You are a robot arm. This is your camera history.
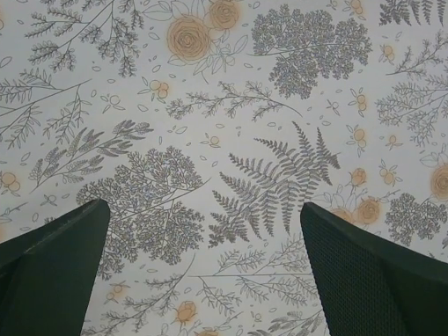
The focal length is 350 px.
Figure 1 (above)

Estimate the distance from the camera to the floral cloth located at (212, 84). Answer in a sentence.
The estimated depth of the floral cloth located at (212, 84) from the camera is 12.3 inches.
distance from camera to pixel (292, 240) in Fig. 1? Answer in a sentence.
Relative to the camera, pixel (292, 240) in Fig. 1 sits at a depth of 13.7 inches.
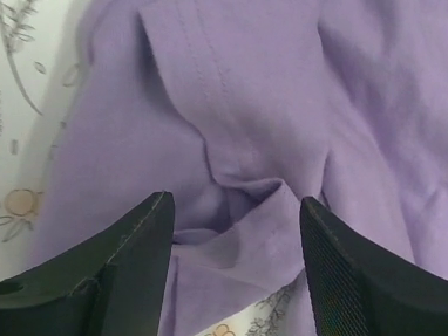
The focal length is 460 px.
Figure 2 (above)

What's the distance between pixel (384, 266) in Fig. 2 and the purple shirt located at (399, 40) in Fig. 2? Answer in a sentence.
The distance from pixel (384, 266) in Fig. 2 to the purple shirt located at (399, 40) in Fig. 2 is 5.6 inches.
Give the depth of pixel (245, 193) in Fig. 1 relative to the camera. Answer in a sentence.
The range from the camera to pixel (245, 193) in Fig. 1 is 13.0 inches.
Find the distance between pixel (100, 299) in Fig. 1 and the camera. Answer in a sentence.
From where the picture was taken, pixel (100, 299) in Fig. 1 is about 11.6 inches away.
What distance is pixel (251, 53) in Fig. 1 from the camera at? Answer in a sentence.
From where the picture was taken, pixel (251, 53) in Fig. 1 is about 12.7 inches away.
